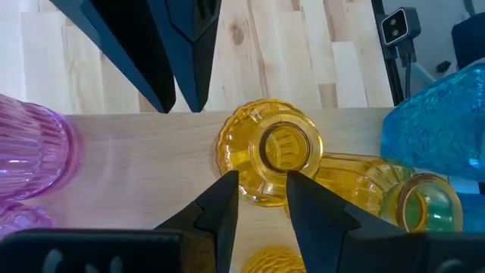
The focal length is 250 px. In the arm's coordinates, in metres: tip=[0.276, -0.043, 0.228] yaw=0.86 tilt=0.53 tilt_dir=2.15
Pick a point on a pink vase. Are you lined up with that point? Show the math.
Pink vase: pixel (41, 143)
Where the gripper would land: (263, 181)
Offset right in the picture ≈ -0.119 m
Offset up in the picture ≈ 0.020 m
Picture right, in the arm's axes = (cos(yaw), sin(yaw)) = (cos(0.86), sin(0.86)) = (0.652, 0.758)
Picture up, in the arm's axes = (-sin(yaw), cos(yaw)) = (-0.758, 0.652)
Move = offset right × picture right + offset up × picture up = -0.119 × (0.652, 0.758) + 0.020 × (-0.758, 0.652) = (-0.093, -0.077) m
Target = tip + move = (0.276, -0.043) + (-0.093, -0.077) = (0.183, -0.120) m
Length of the move = √((-0.093)² + (-0.077)²) = 0.121 m
Lined up (within 0.02 m)? 0.121 ≥ 0.02, so no
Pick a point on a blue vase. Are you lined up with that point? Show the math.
Blue vase: pixel (433, 129)
Where the gripper would land: (263, 181)
Offset right in the picture ≈ 0.132 m
Offset up in the picture ≈ 0.034 m
Picture right, in the arm's axes = (cos(yaw), sin(yaw)) = (cos(0.86), sin(0.86)) = (0.652, 0.758)
Picture up, in the arm's axes = (-sin(yaw), cos(yaw)) = (-0.758, 0.652)
Move = offset right × picture right + offset up × picture up = 0.132 × (0.652, 0.758) + 0.034 × (-0.758, 0.652) = (0.060, 0.122) m
Target = tip + move = (0.276, -0.043) + (0.060, 0.122) = (0.336, 0.079) m
Length of the move = √(0.060² + 0.122²) = 0.136 m
Lined up (within 0.02 m)? 0.136 ≥ 0.02, so no
